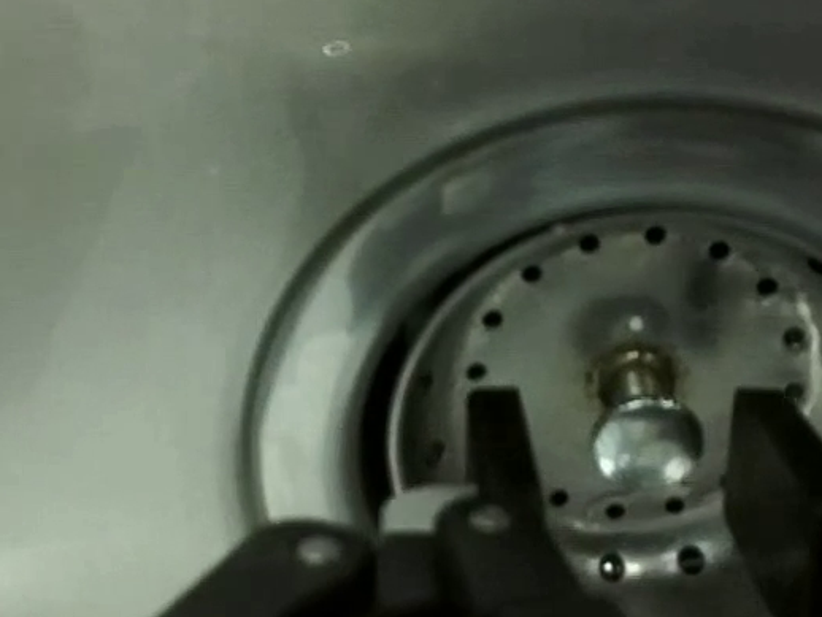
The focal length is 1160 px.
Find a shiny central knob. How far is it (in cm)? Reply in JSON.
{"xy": [646, 435], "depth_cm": 16.5}
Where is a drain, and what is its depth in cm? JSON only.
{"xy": [638, 313], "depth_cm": 15.8}
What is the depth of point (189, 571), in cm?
17.7
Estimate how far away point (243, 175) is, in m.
0.148
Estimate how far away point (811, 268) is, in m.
0.150
